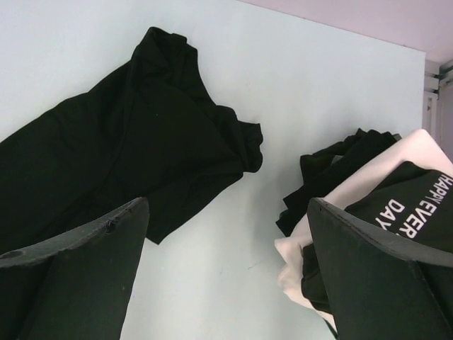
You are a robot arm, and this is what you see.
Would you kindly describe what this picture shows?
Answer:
A dark two-jawed gripper is above a white surface with a black piece of cloth on the left and a pile of black and white clothing on the right, one piece of which has white lettering.
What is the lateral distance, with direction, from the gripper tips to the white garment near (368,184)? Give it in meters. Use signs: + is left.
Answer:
-0.149
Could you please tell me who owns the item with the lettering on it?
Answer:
I can't tell who owns it from the photo.
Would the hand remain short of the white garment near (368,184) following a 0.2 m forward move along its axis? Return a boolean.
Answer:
False
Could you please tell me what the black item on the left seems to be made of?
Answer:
Soft fabric
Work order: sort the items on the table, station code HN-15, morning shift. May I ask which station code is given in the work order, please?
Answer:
HN-15
